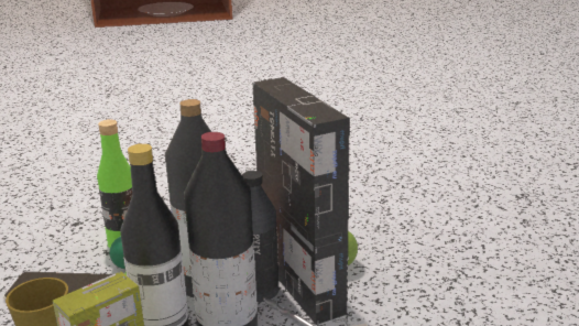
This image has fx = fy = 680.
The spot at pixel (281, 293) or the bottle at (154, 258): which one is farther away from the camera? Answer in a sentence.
Between the spot at pixel (281, 293) and the bottle at (154, 258), the object deeper in the scene is the spot at pixel (281, 293).
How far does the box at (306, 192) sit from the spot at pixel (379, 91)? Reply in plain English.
Straight-line distance, the spot at pixel (379, 91) to the box at (306, 192): 1.089 m.
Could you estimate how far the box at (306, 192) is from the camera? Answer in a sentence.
Along the camera's viewing axis, the box at (306, 192) is 0.945 m out.
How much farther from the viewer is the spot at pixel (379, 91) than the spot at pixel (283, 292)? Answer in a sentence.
Relative to the camera, the spot at pixel (379, 91) is deeper than the spot at pixel (283, 292) by 0.887 m.
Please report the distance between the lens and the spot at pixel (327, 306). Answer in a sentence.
From the viewpoint of this photo, the spot at pixel (327, 306) is 1.009 m away.
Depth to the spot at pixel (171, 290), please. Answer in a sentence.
The spot at pixel (171, 290) is at a depth of 0.926 m.
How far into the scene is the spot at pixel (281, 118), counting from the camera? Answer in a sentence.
The camera is separated from the spot at pixel (281, 118) by 0.974 m.
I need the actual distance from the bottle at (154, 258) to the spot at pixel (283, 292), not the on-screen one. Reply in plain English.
Straight-line distance, the bottle at (154, 258) to the spot at pixel (283, 292): 0.270 m.
